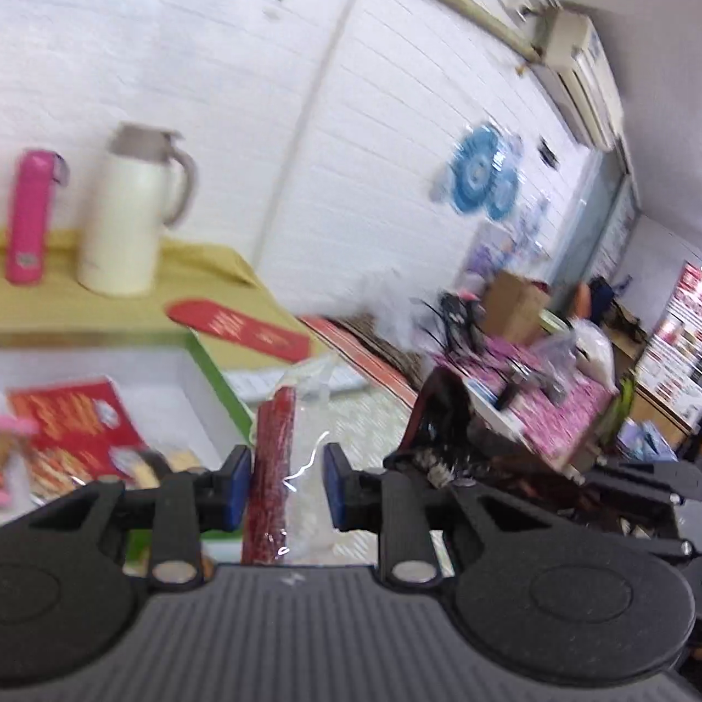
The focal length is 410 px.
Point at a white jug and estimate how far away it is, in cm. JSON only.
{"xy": [130, 208], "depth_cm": 53.0}
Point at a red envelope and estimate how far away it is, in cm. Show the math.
Position in the image: (240, 326)
Edge pixels: (170, 304), (310, 354)
Size in pixels = √((310 − 170)² + (354 − 304)²) = 149 px
True size ≈ 23.3 cm
Distance from the camera = focal length × true size ÷ size in pixels = 410 × 23.3 ÷ 149 = 64.1 cm
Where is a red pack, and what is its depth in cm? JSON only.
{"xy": [76, 422], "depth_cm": 31.6}
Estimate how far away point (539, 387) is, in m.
1.158
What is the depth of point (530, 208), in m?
1.443
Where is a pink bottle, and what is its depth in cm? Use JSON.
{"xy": [29, 219], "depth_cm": 47.6}
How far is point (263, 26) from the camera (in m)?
0.556
